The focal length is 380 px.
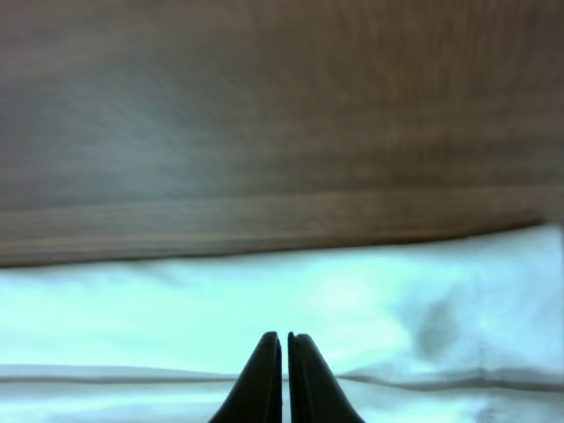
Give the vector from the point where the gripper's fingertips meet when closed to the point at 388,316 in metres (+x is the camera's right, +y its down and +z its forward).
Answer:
(0.034, 0.001, 0.034)

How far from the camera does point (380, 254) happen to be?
4.95 inches

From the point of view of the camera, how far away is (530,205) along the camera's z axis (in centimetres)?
11.1

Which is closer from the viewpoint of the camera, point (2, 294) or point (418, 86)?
point (418, 86)

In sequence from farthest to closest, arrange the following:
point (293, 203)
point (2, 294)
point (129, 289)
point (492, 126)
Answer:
point (2, 294)
point (129, 289)
point (293, 203)
point (492, 126)

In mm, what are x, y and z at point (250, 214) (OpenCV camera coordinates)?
(-11, 1, 137)

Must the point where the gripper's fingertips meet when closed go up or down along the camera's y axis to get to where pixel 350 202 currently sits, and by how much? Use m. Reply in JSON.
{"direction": "up", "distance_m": 0.038}

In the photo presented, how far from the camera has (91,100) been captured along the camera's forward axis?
147 mm

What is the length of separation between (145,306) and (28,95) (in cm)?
9.7

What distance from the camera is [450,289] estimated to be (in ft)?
0.396

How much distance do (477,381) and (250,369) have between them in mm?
94

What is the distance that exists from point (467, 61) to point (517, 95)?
17 mm

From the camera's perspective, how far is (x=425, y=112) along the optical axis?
0.114 meters

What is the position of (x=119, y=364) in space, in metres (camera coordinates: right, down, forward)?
(-0.072, 0.068, 0.169)

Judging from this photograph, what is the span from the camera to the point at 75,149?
0.154 m

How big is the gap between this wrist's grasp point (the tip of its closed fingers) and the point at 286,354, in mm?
33

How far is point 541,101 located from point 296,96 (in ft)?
0.235

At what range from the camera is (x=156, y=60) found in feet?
0.446

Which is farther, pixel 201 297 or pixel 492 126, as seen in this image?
pixel 201 297

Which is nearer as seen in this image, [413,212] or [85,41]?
[413,212]

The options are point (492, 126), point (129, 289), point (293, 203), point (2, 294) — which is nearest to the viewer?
point (492, 126)

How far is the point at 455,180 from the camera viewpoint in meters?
0.116

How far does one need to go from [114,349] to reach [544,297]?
166mm

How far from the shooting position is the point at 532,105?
106 mm

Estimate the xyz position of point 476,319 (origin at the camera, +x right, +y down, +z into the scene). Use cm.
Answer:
(6.3, 3.5, 12.0)

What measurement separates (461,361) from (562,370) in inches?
1.18

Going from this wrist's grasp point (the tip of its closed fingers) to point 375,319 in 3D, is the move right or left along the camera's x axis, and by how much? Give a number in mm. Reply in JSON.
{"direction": "right", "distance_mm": 30}
